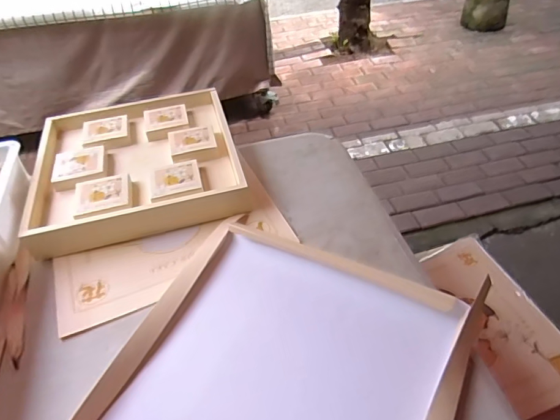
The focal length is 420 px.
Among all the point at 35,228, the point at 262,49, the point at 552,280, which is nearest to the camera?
the point at 35,228

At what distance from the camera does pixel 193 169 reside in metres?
0.759

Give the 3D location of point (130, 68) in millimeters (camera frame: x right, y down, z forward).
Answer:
(-806, -766, 2327)

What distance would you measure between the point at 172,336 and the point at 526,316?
2.160 feet

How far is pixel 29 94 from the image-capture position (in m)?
2.312

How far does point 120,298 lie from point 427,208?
1463mm

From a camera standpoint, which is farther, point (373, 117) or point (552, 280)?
point (373, 117)

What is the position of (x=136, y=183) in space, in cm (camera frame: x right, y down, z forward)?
(-25.5, -4.8, 76.7)

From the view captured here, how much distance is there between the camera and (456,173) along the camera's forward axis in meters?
2.001

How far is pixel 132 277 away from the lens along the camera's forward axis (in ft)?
2.166

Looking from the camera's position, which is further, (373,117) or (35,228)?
(373,117)

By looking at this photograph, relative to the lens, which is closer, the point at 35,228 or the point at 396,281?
the point at 396,281

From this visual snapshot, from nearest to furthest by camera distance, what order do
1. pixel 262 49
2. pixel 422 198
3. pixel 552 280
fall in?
pixel 552 280
pixel 422 198
pixel 262 49

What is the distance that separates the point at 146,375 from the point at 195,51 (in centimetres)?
198.5

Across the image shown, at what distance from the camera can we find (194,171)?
2.467 ft

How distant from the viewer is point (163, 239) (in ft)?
2.351

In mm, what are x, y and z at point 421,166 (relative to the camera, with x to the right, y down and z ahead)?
(704, -218, 2053)

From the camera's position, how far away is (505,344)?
29.46 inches

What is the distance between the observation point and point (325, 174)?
79.5 centimetres

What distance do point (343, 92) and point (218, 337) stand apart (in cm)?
237.8

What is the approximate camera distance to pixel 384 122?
2.379 metres

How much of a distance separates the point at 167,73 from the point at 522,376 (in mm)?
2119

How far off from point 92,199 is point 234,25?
5.493ft
